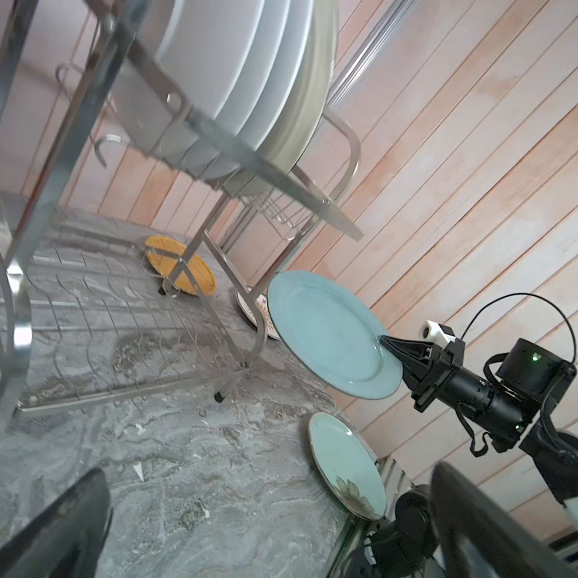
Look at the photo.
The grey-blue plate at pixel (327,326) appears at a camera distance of 0.477 meters.
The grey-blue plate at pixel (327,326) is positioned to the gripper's right.
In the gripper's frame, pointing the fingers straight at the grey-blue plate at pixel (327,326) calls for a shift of 0.092 meters to the right and 0.161 meters down.
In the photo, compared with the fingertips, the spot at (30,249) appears higher.
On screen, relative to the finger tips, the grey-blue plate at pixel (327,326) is higher.
